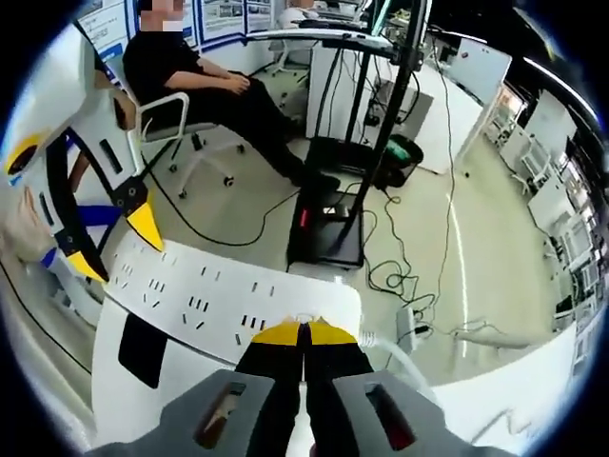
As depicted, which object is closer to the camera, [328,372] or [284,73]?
[328,372]

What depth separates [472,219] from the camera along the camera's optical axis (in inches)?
46.65

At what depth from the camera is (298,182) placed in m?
1.15

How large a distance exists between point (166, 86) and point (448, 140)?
5.753 ft

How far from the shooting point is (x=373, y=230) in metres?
1.06

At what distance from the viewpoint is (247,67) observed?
2.17 metres

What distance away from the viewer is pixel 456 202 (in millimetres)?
1254

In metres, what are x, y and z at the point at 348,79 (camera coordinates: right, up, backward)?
(0.278, 0.943, -0.953)

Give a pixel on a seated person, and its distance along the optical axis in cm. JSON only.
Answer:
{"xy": [209, 90], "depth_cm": 65.8}

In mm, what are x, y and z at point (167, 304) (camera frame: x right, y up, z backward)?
(-100, -53, -115)

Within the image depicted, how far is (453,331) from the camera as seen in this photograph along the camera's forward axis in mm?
766

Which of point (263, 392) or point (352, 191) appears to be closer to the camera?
point (263, 392)

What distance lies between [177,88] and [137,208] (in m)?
0.84

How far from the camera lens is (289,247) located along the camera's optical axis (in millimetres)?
952

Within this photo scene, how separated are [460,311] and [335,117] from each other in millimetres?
1504

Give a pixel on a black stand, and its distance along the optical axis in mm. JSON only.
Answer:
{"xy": [332, 228], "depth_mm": 982}

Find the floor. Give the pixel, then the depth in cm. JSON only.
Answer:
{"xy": [433, 224], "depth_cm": 111.8}

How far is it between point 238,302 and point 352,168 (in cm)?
125.8

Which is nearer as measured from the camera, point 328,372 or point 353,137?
point 328,372

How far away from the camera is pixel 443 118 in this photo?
3.158 ft
